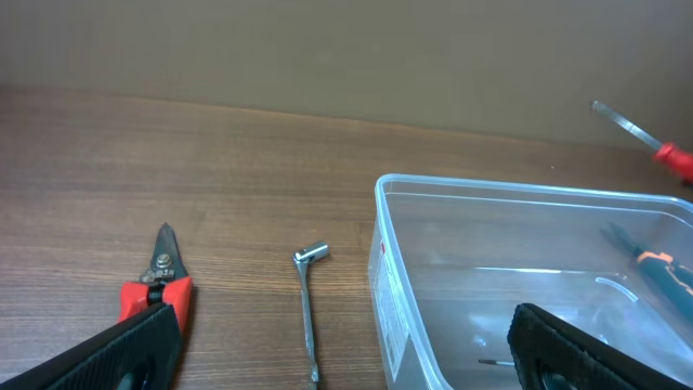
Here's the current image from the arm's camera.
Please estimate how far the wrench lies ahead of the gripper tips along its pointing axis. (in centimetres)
20.1 cm.
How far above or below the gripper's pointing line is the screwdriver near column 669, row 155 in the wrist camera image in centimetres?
Nudge it 0.4 cm up.
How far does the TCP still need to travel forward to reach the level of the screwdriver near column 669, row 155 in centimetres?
Estimated 12.3 cm.
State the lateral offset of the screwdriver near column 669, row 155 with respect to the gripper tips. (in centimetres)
Best guess: 18.9 cm to the right.
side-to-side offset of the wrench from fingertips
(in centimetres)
I'd say 2.8 cm to the left.
